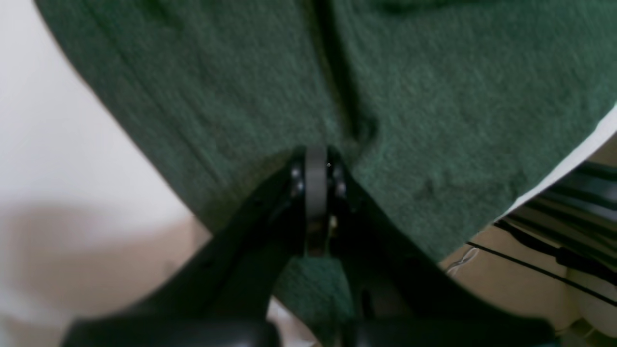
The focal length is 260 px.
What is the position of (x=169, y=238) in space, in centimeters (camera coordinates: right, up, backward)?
(-6.0, -2.6, -10.9)

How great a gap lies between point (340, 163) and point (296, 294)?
0.070 m

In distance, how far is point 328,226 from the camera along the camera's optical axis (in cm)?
10.5

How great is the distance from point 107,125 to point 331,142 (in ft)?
0.292

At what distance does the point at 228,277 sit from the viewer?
0.201ft

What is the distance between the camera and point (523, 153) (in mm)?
130

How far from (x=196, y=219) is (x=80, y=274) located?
53 millimetres

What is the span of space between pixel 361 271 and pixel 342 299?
0.062 meters

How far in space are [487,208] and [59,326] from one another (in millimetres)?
209

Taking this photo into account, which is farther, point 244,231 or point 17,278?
point 17,278

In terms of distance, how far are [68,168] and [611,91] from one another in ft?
0.807

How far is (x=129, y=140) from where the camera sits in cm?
10.2

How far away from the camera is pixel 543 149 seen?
131 millimetres

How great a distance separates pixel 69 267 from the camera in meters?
0.106

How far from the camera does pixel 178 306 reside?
5.2 centimetres

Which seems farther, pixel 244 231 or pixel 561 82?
pixel 561 82

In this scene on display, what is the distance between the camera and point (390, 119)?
0.386 feet

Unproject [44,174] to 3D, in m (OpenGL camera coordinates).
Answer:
(-0.101, 0.001, -0.096)

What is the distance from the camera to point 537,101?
4.95 inches

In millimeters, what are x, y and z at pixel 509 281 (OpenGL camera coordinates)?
(884, -474, -1165)

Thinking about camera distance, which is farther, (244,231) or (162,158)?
(162,158)
